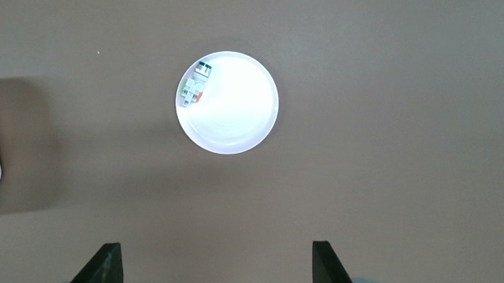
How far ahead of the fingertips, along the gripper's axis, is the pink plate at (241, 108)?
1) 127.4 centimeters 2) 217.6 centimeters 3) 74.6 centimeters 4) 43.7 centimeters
4
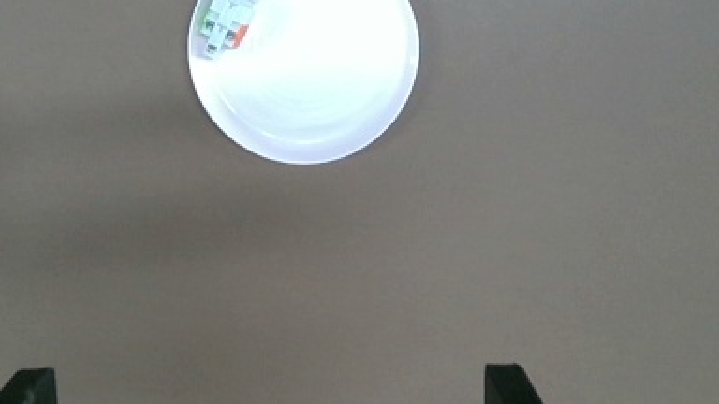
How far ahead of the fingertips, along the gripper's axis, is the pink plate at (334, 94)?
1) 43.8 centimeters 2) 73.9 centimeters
1
